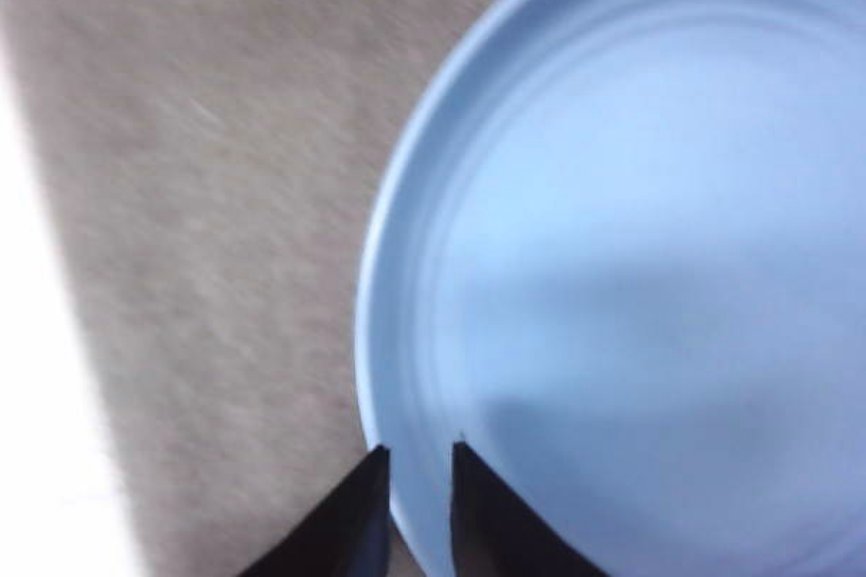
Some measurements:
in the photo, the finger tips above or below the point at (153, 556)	Above
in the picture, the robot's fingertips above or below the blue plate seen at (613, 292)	Below
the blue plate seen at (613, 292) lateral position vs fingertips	Right: 0.05m
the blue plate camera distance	0.17m
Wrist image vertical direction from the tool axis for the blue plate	Up
